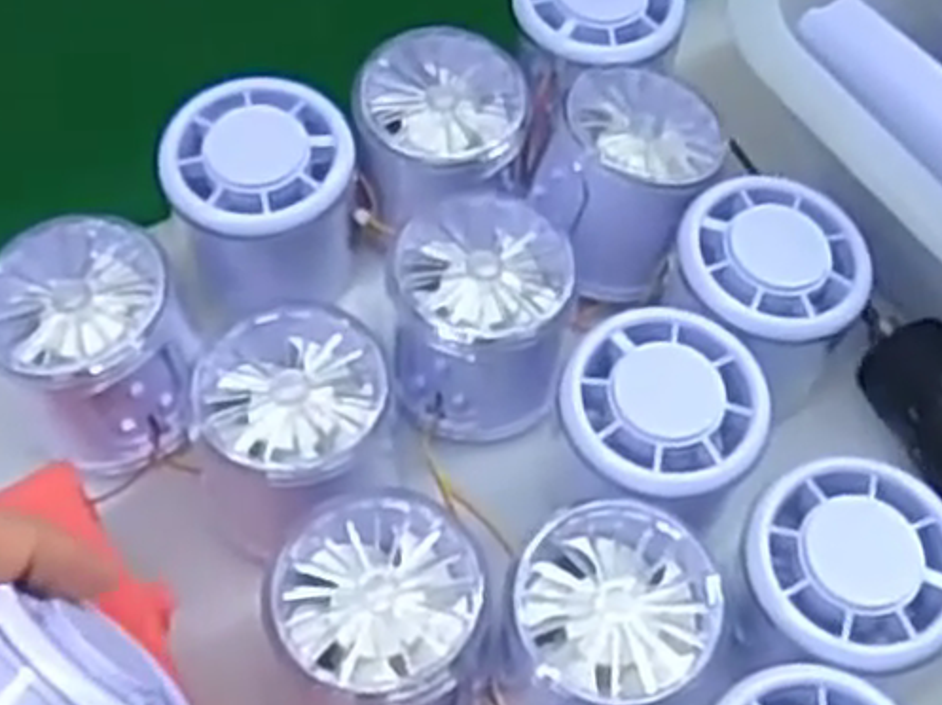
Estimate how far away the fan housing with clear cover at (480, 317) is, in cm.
42.6
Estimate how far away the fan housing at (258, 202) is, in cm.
44.1
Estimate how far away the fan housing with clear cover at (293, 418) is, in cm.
39.7
